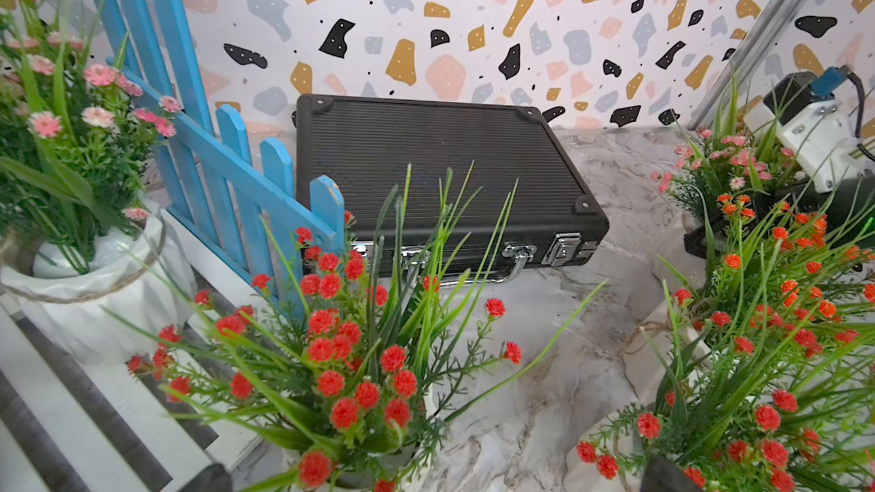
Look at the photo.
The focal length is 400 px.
Depth aside, aligning with the black briefcase needs a move of 2.9 inches left and 0.0 inches up.
Measured along the approach axis, the fingertips are short of the black briefcase by 13.3 inches.
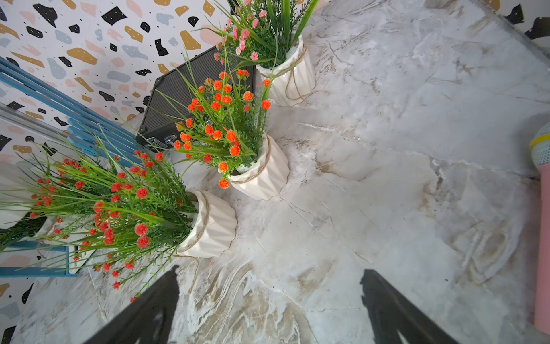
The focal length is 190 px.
Depth aside, aligning with the neighbour pot at 293,85 needs a move of 1.4 inches right and 2.5 inches up.
Measured along the approach axis, the fingertips are short of the neighbour pot at 293,85 by 11.5 inches.
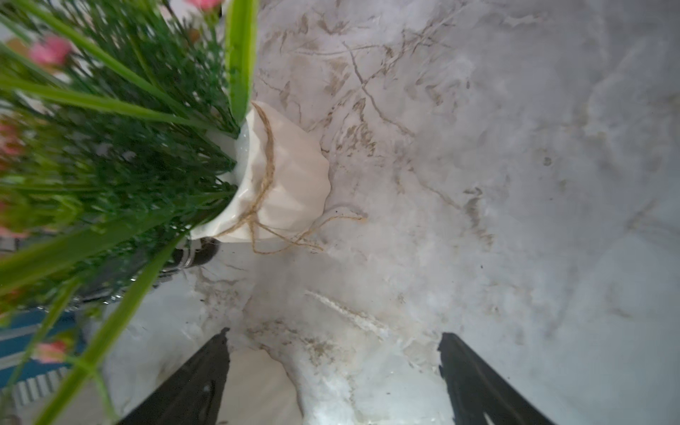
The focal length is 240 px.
Depth aside, aligning with the neighbour pot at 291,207 needs a move of 1.1 inches left and 0.9 inches up.
Measured along the approach axis, the fingertips are short of the neighbour pot by 2.9 inches.
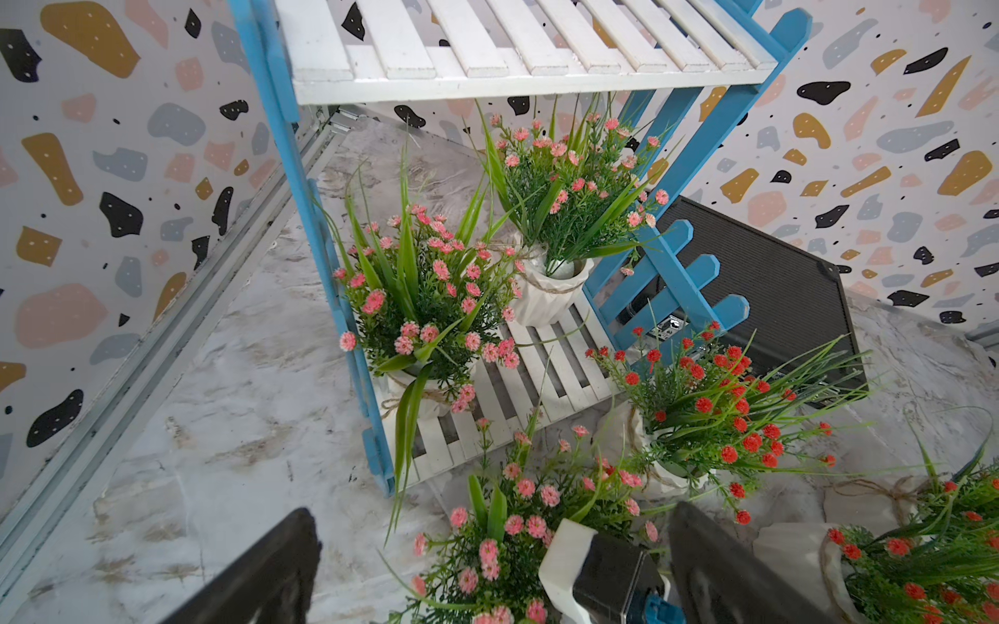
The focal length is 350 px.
Depth aside, aligning with the rack at 713,48 needs a move of 4.8 inches right and 5.1 inches up.
Measured along the approach axis, the fingertips are short of the rack at 713,48 by 7.0 inches.
